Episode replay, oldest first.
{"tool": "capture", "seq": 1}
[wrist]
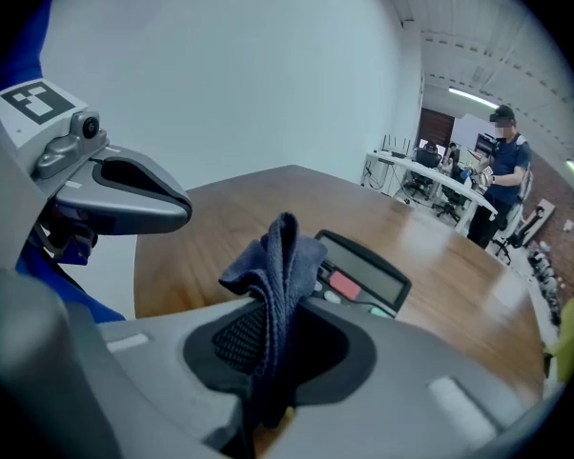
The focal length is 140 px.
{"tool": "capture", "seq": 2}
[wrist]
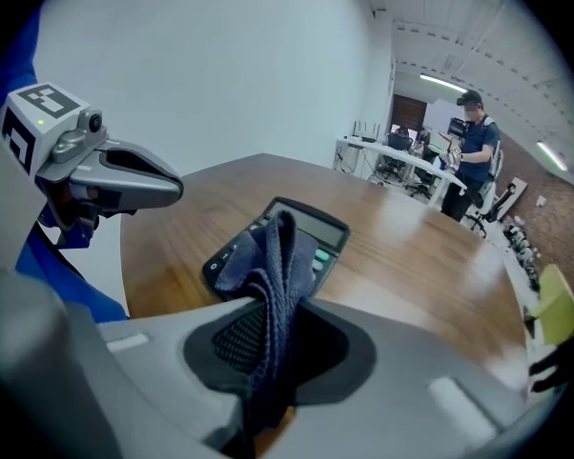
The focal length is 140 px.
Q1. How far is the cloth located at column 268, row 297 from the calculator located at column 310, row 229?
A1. 9.9 cm

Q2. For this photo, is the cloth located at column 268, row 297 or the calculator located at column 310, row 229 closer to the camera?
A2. the cloth

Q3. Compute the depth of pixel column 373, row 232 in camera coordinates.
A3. 23.8 cm

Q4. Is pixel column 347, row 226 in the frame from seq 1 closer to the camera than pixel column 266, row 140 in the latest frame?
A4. yep

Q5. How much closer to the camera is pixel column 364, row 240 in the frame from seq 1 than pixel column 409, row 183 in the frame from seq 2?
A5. 221.3 cm

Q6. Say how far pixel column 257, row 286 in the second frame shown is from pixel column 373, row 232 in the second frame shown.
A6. 23.1 cm

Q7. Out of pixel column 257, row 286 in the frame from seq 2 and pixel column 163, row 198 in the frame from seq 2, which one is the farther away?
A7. pixel column 163, row 198 in the frame from seq 2

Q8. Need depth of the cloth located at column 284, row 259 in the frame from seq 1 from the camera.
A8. 10.6 cm

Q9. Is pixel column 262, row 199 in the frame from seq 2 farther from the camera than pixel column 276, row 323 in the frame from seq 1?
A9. yep

